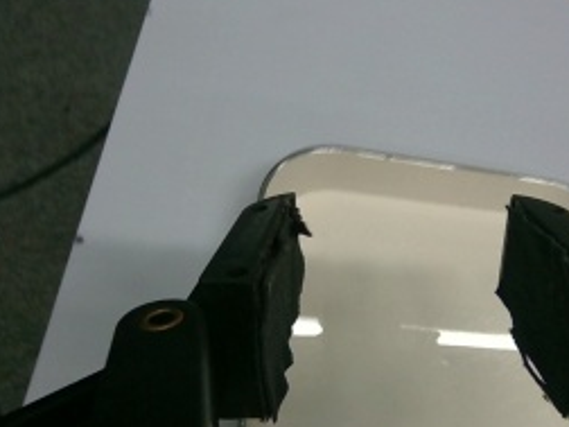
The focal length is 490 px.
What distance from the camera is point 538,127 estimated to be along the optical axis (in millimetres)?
240

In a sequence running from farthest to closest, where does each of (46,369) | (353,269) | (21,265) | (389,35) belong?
(21,265) → (389,35) → (353,269) → (46,369)

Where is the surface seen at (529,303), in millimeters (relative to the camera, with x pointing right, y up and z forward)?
(46, -17, 86)

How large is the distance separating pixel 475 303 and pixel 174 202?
118 millimetres

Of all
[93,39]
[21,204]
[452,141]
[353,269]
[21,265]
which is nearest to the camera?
[353,269]

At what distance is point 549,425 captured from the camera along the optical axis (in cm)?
15.4

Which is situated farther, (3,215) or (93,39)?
(93,39)

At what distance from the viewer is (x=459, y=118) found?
0.234m

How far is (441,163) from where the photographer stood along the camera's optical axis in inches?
7.65

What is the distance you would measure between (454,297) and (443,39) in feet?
0.528

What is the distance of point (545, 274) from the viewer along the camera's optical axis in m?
0.081

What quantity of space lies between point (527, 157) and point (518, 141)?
0.010 metres

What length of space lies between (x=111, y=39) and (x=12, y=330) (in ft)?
2.082

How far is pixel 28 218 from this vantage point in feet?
2.803

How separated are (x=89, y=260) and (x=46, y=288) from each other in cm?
70.0

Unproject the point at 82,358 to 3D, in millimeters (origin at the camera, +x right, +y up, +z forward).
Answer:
(-58, -42, 152)

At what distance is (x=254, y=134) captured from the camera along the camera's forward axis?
8.22 inches

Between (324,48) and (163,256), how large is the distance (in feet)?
0.446

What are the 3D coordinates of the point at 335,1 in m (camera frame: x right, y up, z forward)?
(0.029, 0.117, 0.271)

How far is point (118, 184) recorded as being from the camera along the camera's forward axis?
0.186 metres

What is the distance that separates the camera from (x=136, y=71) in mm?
218

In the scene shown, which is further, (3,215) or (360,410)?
(3,215)

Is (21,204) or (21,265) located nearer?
(21,265)
